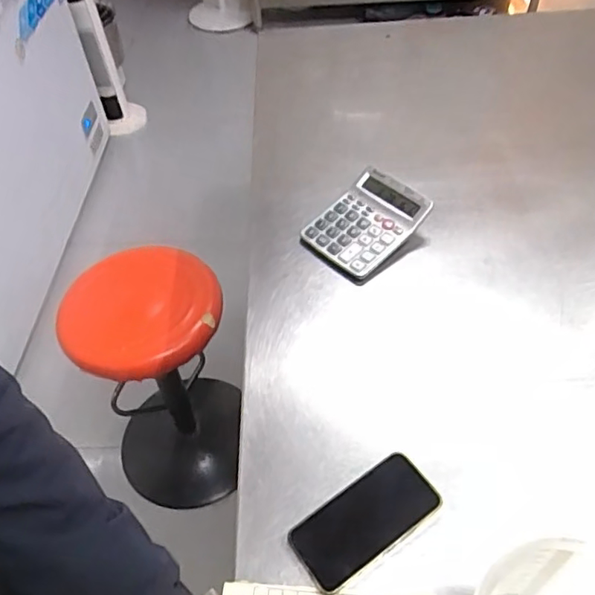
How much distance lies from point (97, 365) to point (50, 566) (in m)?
0.727

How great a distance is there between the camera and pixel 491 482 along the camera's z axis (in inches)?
32.43

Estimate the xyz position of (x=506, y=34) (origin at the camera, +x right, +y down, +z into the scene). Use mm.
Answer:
(485, -608, 1323)

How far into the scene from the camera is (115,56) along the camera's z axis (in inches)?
93.51

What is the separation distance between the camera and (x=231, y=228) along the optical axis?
1.992 meters

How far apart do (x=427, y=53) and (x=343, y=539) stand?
3.489 ft

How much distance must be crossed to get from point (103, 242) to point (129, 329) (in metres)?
1.432

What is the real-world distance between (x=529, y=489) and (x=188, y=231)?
1.609m

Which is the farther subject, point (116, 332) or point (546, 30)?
point (546, 30)

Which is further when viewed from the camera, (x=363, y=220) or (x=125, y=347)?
(x=125, y=347)

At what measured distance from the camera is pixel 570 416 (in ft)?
2.580

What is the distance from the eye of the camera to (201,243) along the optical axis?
2.036 m

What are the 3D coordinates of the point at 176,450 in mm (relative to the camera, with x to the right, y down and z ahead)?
(-325, 411, 1538)

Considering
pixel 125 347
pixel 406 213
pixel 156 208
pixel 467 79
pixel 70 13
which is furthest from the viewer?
pixel 156 208

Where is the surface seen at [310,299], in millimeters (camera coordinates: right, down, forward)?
(19, 3, 837)

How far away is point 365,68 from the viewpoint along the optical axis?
1.225m

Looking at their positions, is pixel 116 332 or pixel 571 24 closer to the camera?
pixel 116 332

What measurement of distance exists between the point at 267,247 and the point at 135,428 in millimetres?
805

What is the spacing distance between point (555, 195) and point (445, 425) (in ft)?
1.403

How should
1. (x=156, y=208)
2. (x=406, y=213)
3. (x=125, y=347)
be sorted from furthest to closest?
(x=156, y=208) → (x=125, y=347) → (x=406, y=213)

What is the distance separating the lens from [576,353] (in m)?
0.779

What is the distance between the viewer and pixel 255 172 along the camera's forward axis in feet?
3.599

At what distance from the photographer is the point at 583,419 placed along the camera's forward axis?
778mm
